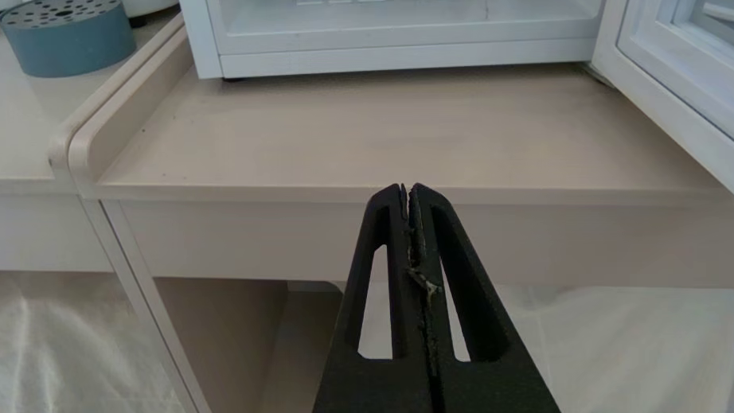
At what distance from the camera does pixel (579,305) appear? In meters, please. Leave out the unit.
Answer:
0.555
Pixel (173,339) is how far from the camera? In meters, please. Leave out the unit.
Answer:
0.494
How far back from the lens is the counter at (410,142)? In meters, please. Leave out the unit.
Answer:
0.388
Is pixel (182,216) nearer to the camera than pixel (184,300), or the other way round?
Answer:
pixel (182,216)
